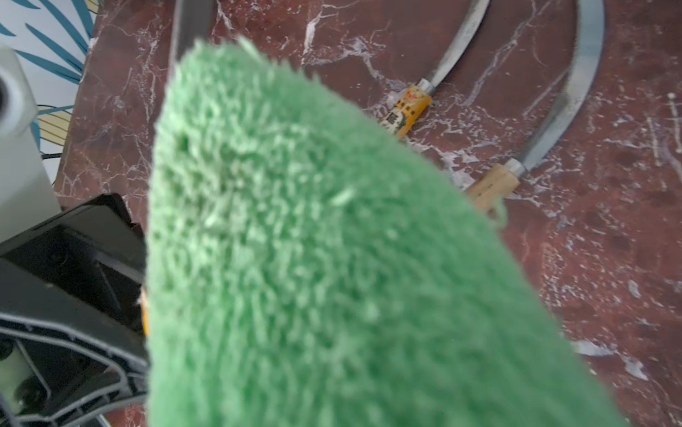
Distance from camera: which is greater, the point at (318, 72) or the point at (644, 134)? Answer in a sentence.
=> When the point at (318, 72) and the point at (644, 134) are compared by camera distance, the farther is the point at (318, 72).
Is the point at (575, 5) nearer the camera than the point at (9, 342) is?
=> nope
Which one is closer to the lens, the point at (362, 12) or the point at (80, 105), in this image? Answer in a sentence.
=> Of the point at (362, 12) and the point at (80, 105), nearest the camera position is the point at (362, 12).
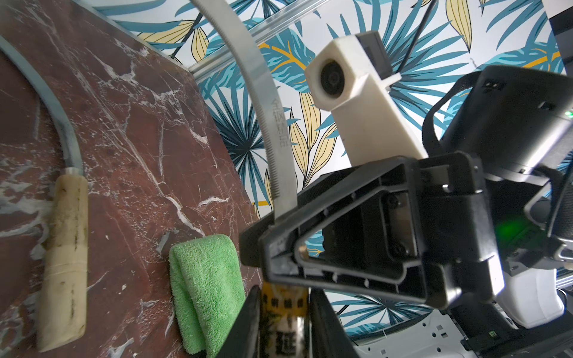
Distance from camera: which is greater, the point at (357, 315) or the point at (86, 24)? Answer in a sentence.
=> When the point at (357, 315) and the point at (86, 24) are compared by camera distance, the farther is the point at (357, 315).
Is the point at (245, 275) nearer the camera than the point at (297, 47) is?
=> yep
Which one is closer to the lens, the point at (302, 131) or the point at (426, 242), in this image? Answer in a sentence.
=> Of the point at (302, 131) and the point at (426, 242), nearest the camera position is the point at (426, 242).
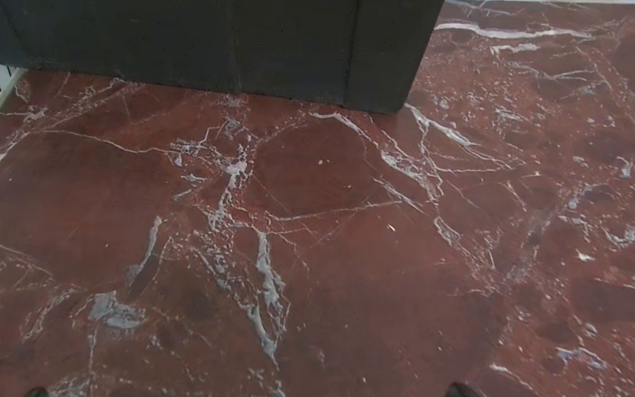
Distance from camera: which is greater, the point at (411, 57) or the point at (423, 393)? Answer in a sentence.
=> When the point at (411, 57) and the point at (423, 393) are compared by camera distance, the farther is the point at (411, 57).
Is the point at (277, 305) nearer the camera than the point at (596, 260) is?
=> yep
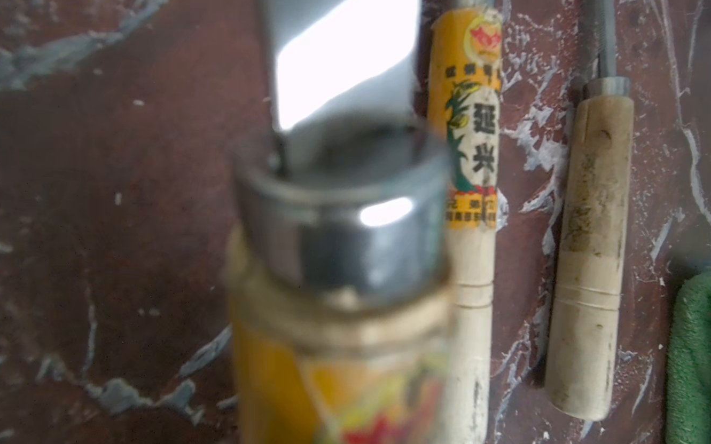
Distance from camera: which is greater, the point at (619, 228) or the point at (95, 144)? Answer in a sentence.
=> When the point at (619, 228) and the point at (95, 144) are compared by camera distance, the farther is the point at (619, 228).
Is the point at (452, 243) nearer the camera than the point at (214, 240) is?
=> nope
